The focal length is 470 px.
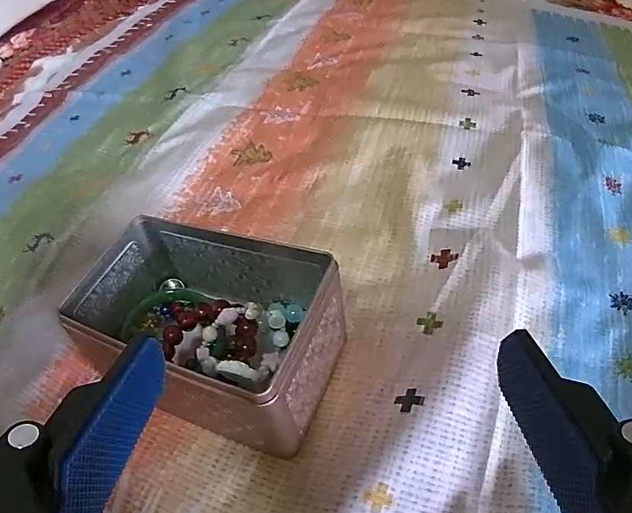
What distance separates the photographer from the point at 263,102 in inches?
19.17

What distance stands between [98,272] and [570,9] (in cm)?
79.5

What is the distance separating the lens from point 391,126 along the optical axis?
429 millimetres

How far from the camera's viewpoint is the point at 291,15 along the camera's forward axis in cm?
64.8

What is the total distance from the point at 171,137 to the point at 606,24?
0.688 m

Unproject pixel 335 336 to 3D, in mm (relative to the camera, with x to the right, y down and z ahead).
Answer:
(11, 45, 259)

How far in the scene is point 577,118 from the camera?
1.341 ft

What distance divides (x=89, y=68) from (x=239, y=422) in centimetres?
63.1

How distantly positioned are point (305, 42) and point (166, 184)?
31.1 centimetres

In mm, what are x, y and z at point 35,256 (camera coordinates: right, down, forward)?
(-245, 4, 353)

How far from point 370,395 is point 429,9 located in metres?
0.606

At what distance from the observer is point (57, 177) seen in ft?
1.424

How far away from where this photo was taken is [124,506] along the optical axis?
0.707ft

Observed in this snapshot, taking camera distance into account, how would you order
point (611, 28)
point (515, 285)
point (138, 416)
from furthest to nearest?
1. point (611, 28)
2. point (515, 285)
3. point (138, 416)

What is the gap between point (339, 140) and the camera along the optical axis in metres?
0.424

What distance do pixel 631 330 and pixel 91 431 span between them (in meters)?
0.311

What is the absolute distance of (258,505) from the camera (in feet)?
0.708

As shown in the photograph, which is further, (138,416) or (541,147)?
(541,147)

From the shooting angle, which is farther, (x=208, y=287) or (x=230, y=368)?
(x=208, y=287)

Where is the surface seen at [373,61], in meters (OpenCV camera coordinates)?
(0.068, -0.236, 0.526)

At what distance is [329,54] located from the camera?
0.552 m

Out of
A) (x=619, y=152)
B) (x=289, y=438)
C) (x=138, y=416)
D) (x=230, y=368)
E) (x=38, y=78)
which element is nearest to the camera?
(x=138, y=416)
